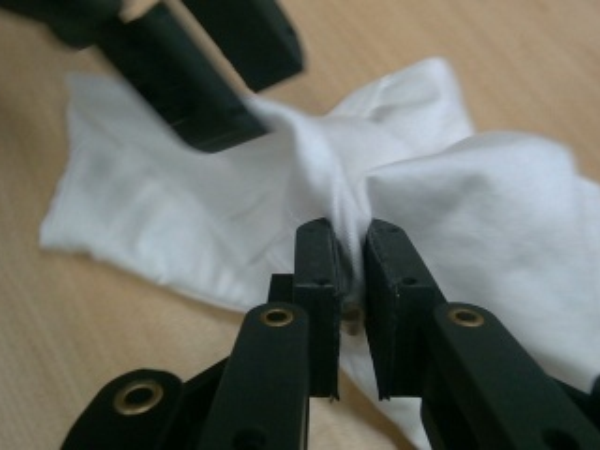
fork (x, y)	not in frame
the spot at (x=68, y=81) z-depth (millimeters)	176
cloth visible	yes
the spot at (x=394, y=75) z-depth (millimeters)	217
